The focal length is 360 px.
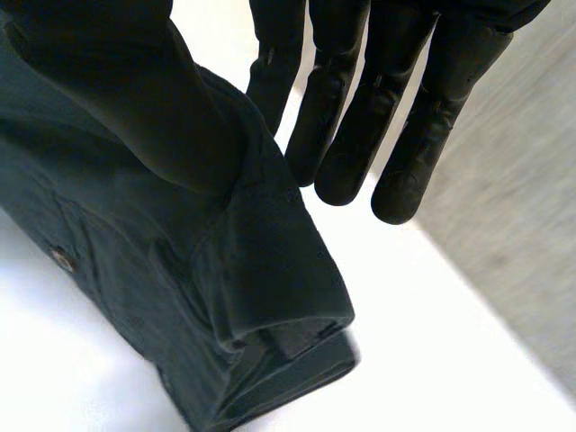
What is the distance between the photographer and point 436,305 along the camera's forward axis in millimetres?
546

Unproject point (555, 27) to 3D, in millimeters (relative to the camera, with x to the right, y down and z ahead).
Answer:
(431, -296, 560)

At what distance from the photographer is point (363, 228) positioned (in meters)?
0.590

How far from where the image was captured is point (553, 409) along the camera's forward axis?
1.707 feet

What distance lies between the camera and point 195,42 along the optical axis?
0.802 metres

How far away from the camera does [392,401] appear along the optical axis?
36.6 centimetres

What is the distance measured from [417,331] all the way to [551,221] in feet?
1.049

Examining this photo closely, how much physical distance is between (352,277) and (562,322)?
39.2cm

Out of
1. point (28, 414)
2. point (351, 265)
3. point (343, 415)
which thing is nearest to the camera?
point (28, 414)

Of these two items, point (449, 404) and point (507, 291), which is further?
point (507, 291)

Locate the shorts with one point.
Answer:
(180,270)

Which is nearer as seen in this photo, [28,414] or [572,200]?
[28,414]

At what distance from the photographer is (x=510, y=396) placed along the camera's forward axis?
0.484 meters

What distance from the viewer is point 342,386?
344mm

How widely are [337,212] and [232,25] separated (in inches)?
23.28

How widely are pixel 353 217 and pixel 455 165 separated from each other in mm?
248

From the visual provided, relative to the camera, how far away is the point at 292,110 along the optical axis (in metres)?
0.803

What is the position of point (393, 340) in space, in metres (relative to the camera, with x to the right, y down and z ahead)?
(0.133, 0.156, 0.432)
